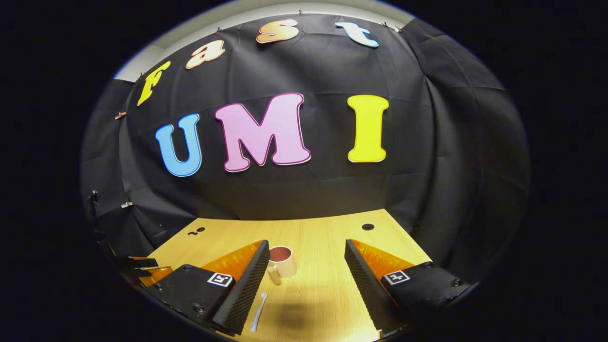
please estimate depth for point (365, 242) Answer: 45.4 cm
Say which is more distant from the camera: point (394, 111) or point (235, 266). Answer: Point (394, 111)
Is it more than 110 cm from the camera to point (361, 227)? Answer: No
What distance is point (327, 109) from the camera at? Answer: 51.3 cm
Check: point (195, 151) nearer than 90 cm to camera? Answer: Yes
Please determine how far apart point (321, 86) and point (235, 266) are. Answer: 62.1 cm
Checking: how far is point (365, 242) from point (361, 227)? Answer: 9.8 cm
